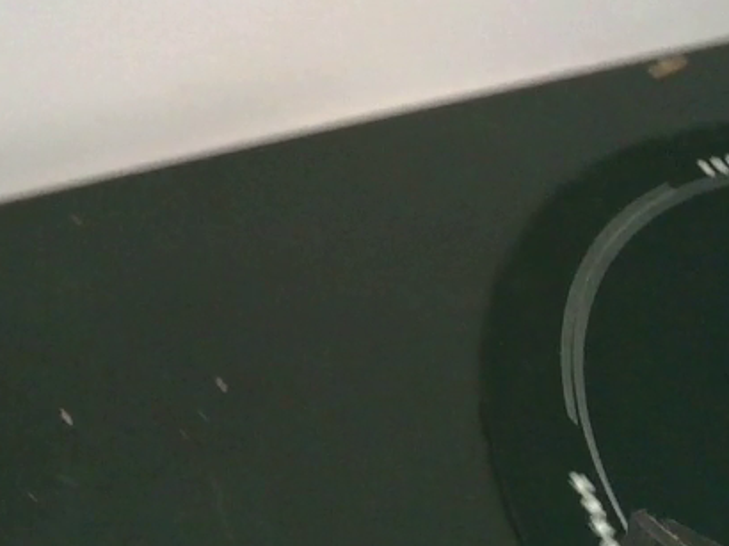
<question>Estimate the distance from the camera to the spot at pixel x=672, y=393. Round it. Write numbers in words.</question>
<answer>thirty-nine centimetres</answer>
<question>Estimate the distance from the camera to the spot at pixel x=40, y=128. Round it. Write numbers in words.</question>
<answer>forty-four centimetres</answer>
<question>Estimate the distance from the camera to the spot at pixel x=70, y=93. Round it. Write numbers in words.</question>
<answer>forty-three centimetres</answer>
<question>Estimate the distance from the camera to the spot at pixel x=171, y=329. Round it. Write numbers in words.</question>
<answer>forty centimetres</answer>
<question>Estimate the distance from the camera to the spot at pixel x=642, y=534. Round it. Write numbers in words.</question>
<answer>nine centimetres</answer>
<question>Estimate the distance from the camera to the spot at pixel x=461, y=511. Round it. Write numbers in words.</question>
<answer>thirty-four centimetres</answer>
